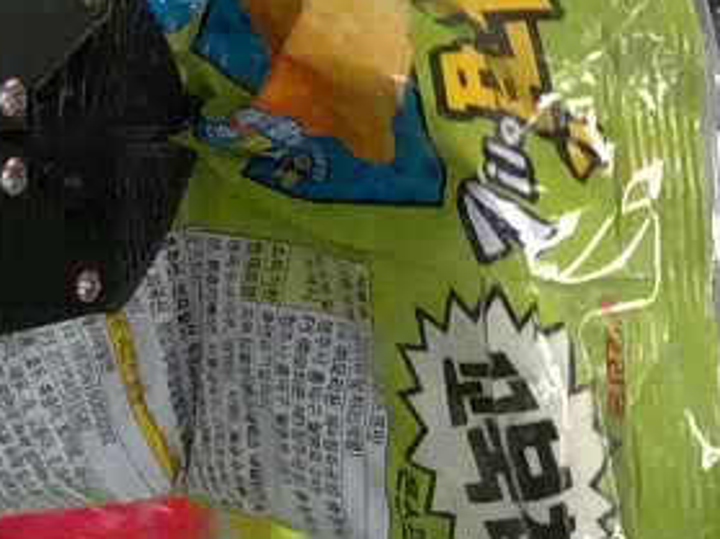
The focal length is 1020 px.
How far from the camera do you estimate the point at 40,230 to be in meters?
0.14

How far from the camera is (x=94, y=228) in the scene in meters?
0.15

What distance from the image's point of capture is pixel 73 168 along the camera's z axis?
14.8 cm

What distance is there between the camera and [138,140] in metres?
0.16

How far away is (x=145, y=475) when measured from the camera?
200mm

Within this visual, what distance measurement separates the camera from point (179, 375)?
19.5 cm

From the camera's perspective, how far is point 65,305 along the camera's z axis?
0.496ft

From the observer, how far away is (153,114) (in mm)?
165

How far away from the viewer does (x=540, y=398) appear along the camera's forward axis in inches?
5.67
